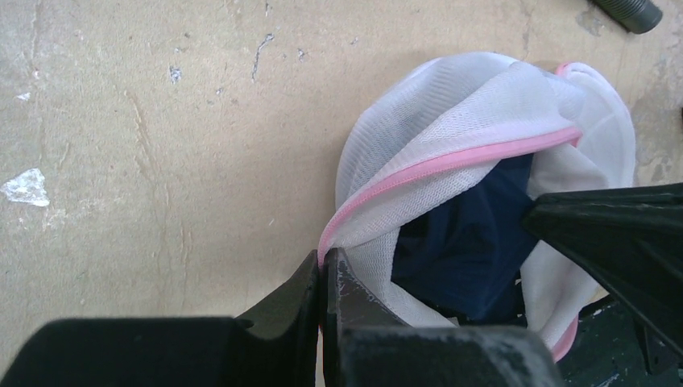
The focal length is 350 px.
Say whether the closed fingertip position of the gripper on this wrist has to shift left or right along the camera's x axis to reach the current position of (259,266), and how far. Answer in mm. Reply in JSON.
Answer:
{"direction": "left", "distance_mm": 42}

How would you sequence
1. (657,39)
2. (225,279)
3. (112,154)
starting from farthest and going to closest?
(657,39)
(225,279)
(112,154)

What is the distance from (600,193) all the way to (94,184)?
0.728 feet

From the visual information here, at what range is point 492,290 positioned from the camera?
15.6 cm

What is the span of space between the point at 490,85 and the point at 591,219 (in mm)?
65

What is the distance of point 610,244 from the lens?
0.125 m

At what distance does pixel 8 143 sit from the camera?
153 mm

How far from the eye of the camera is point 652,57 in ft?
1.110

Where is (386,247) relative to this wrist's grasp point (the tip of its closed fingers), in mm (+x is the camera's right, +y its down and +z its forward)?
(24, -5, -10)

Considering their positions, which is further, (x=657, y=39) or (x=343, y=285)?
(x=657, y=39)

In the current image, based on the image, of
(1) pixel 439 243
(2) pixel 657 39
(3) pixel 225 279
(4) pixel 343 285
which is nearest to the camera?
(4) pixel 343 285

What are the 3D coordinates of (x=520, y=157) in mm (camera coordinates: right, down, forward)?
(81, -18, 159)

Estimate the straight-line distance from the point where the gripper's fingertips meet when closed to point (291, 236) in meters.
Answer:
0.060

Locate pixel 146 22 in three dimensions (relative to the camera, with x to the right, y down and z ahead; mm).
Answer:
(-102, -88, 173)

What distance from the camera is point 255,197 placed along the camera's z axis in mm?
195

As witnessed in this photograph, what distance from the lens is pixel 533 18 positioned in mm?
276

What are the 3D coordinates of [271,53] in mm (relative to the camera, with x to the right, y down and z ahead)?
(-43, -82, 197)

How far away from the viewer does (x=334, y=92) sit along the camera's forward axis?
0.212m

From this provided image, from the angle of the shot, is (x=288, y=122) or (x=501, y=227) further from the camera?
(x=288, y=122)

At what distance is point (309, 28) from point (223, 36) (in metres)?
0.050

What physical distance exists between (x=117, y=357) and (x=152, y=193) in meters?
0.164

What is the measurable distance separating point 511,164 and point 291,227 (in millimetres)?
121

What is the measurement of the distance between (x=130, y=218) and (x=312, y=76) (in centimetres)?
12.6

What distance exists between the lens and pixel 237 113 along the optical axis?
0.191 meters

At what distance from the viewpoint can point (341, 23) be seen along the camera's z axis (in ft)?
0.701

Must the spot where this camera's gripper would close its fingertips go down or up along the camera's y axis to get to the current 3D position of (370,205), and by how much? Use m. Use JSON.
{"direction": "up", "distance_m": 0.022}

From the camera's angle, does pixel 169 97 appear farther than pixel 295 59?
No
